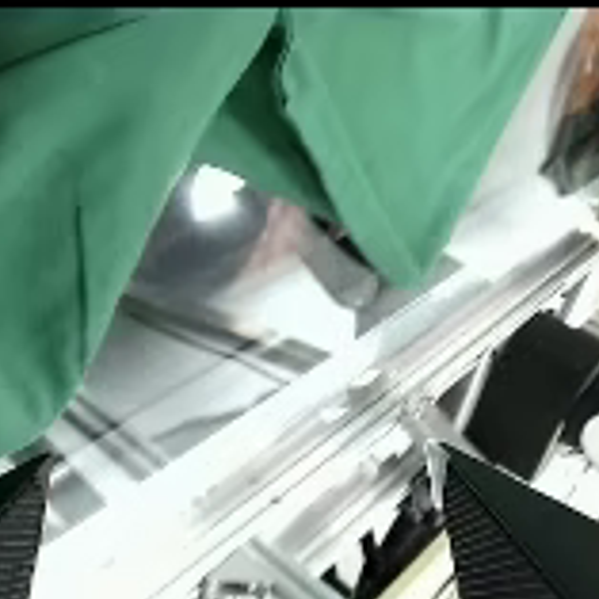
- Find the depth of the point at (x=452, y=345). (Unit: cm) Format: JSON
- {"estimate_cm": 70}
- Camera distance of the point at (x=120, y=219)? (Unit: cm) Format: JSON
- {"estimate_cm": 21}
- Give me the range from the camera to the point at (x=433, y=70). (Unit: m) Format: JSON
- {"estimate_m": 0.43}
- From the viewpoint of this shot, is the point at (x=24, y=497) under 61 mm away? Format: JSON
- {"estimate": false}
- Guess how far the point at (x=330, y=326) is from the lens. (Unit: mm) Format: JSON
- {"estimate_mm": 523}
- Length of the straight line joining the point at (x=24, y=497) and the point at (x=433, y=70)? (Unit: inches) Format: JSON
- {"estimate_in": 13}
